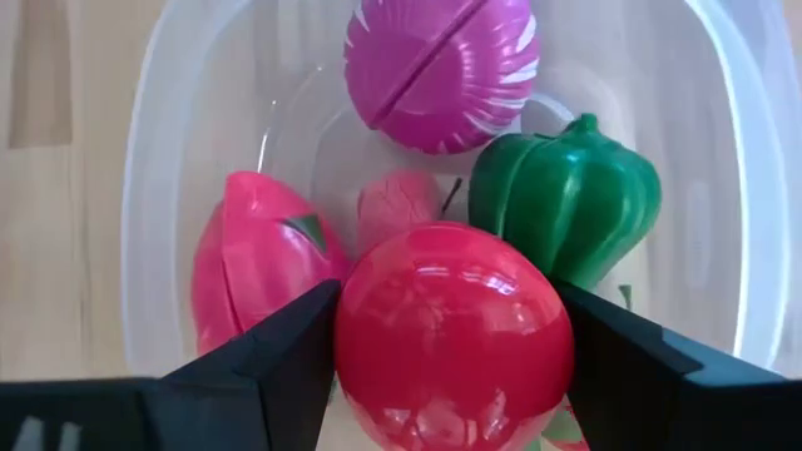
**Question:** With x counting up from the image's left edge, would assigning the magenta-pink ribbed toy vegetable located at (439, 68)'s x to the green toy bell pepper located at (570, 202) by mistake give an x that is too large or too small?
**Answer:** too small

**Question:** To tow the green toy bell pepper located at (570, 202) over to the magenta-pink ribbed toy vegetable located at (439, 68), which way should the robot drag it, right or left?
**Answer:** left

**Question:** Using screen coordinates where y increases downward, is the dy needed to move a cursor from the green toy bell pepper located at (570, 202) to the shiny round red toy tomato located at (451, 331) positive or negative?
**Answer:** positive

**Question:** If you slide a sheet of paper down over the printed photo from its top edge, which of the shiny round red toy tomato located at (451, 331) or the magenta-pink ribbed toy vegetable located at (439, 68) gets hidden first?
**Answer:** the magenta-pink ribbed toy vegetable

